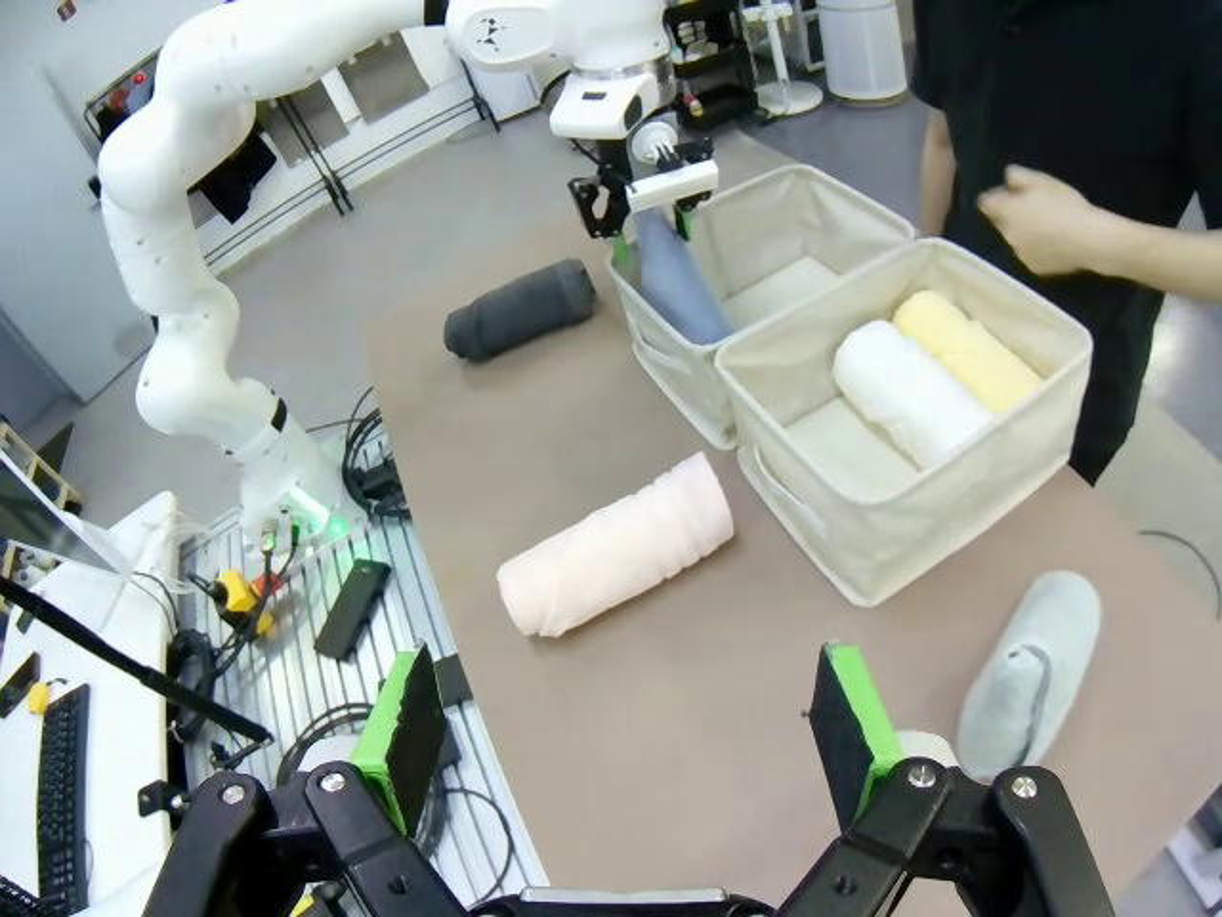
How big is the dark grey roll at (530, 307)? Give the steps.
Physical size ≈ 20.5 cm
Edge pixels: (444, 342), (590, 284)
Size in the image = √((590 − 444)² + (342 − 284)²) = 157 px
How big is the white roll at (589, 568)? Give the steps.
Physical size ≈ 21.0 cm
Edge pixels: (509, 614), (722, 493)
Size in the image = √((722 − 509)² + (614 − 493)²) = 245 px
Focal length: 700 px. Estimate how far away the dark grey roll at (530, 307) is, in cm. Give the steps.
Depth = focal length × physical size ÷ size in the image = 700 × 20.5 ÷ 157 = 91.4 cm
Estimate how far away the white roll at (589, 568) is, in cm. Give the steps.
Depth = focal length × physical size ÷ size in the image = 700 × 21.0 ÷ 245 = 60.0 cm
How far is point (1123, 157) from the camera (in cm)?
46.6
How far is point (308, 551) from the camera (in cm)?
98.4
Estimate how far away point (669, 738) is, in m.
0.54
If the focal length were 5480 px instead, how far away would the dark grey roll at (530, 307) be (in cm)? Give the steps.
Depth = focal length × physical size ÷ size in the image = 5480 × 20.5 ÷ 157 = 715.5 cm
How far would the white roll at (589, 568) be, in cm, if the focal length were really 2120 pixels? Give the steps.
Depth = focal length × physical size ÷ size in the image = 2120 × 21.0 ÷ 245 = 181.7 cm
